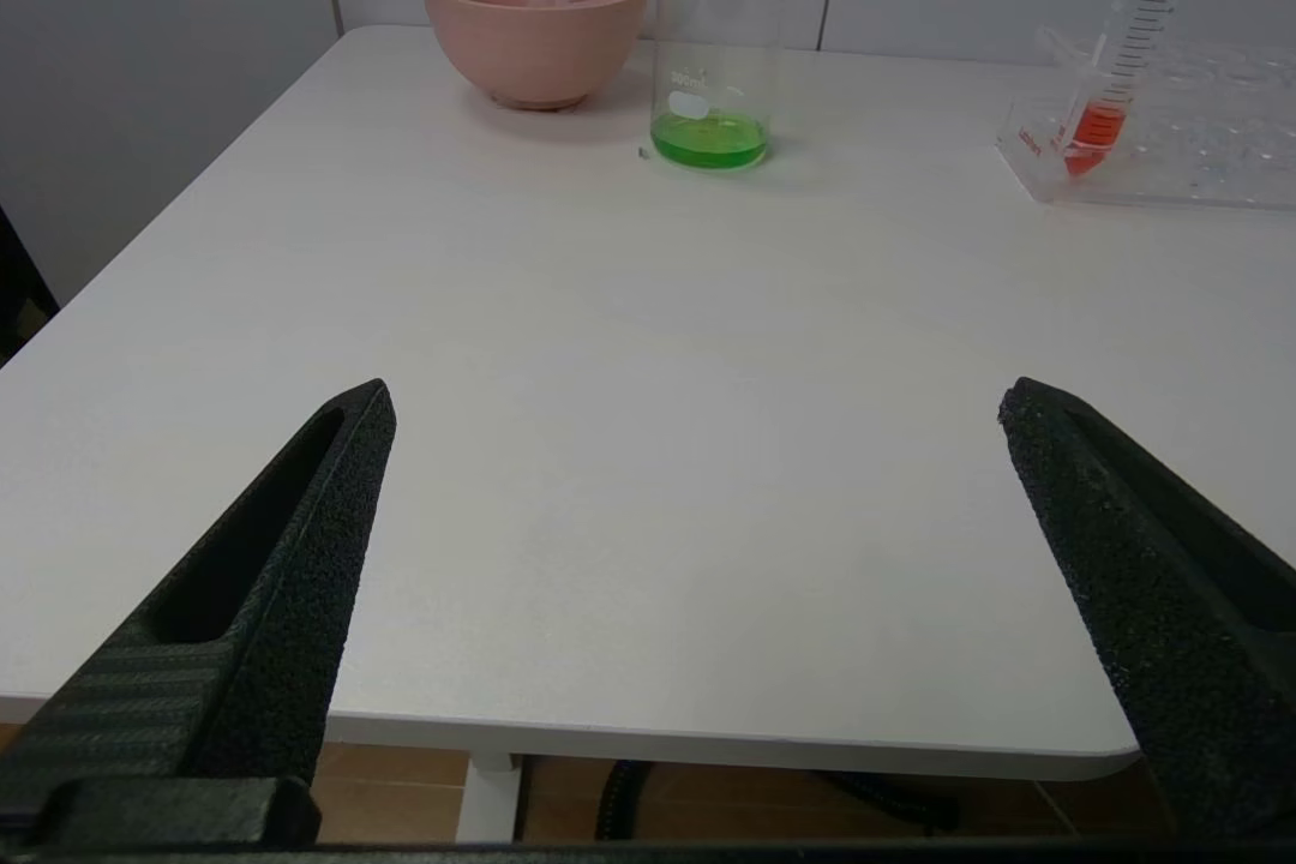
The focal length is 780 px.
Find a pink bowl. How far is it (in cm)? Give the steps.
Pixel: (537, 49)
Edge pixels: (445, 55), (629, 55)
Span in pixels = 629 - 445 = 184 px
True span: about 11.9 cm
Distance from the camera = focal length * true span / span in pixels = 780 * 11.9 / 184 = 50.4 cm
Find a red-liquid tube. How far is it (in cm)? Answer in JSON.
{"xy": [1107, 89], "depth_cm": 43.2}
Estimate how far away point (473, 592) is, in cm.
25.0
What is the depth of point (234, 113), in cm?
73.0
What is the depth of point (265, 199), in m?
0.424
